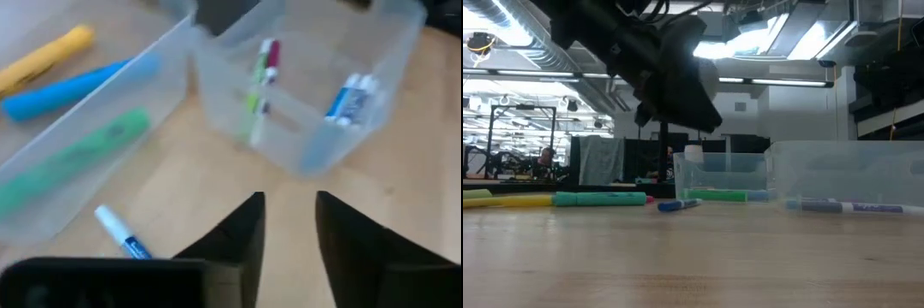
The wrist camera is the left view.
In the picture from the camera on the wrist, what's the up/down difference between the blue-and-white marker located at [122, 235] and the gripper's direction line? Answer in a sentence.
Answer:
In the wrist camera image, the vertical offset of the blue-and-white marker located at [122, 235] from the gripper's pointing line is 5.7 centimetres down.
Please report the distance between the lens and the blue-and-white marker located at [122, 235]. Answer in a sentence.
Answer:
The distance between the camera and the blue-and-white marker located at [122, 235] comes out to 18.3 centimetres.
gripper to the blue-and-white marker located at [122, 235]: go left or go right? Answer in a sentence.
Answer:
The blue-and-white marker located at [122, 235] lies to the gripper's left.
